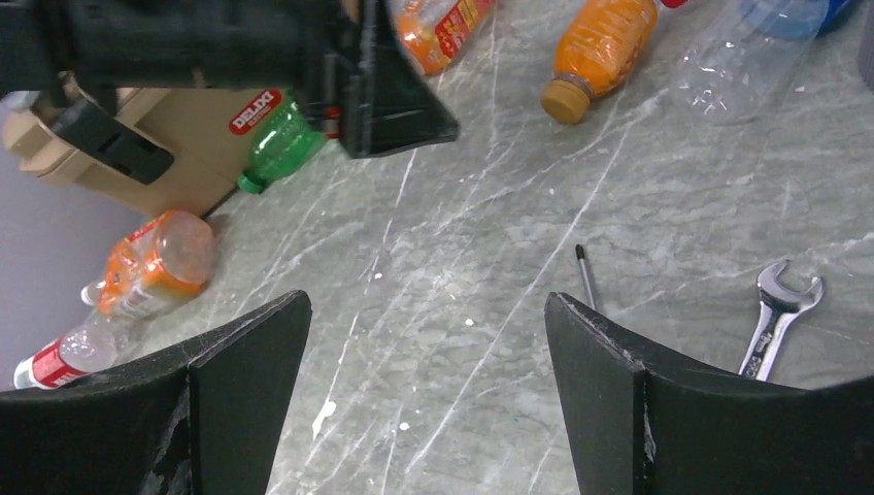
Quick one: is the orange bottle @ (159,263) under 21 centimeters wide? yes
Which has the lower depth value, the orange bottle @ (159,263) or the blue-capped bottle @ (744,52)? Reply in plain English. The blue-capped bottle is closer to the camera.
what's the real distance the orange bottle @ (159,263) to the blue-capped bottle @ (744,52)
Reply in plain English. About 59.7 centimeters, straight-line.
